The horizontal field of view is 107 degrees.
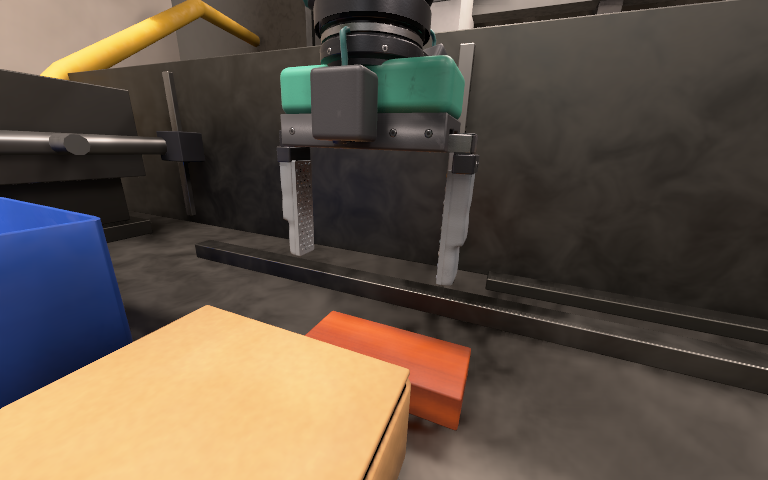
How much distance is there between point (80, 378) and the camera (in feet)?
0.52

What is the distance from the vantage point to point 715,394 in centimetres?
24.7

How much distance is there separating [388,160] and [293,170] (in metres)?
0.29

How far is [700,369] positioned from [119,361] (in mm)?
455

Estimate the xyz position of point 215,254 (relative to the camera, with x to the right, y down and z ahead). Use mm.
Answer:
(-279, 24, 478)

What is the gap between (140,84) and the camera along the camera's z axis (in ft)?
2.16

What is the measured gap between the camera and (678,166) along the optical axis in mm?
346

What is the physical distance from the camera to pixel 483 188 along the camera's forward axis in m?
0.44

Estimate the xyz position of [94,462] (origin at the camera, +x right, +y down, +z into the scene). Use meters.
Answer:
(-0.118, 0.091, 0.117)

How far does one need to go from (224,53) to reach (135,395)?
216.8cm

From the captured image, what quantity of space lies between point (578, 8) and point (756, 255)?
3334 millimetres

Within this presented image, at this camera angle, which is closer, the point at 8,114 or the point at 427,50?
the point at 427,50

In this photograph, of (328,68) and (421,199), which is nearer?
(328,68)

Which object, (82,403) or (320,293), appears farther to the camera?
(320,293)

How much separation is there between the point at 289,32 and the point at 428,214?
63.90 inches

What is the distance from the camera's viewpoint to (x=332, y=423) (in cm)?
13.8

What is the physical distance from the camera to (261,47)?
163.8 cm

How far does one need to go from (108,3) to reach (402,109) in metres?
2.51

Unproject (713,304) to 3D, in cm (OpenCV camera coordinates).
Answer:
(42.1, 8.2, 36.8)

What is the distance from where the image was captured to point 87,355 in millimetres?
235

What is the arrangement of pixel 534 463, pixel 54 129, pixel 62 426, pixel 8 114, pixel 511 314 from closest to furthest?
pixel 62 426, pixel 534 463, pixel 511 314, pixel 8 114, pixel 54 129

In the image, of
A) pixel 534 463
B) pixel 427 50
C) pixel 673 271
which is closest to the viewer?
pixel 534 463

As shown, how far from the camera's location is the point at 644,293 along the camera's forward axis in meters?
0.39
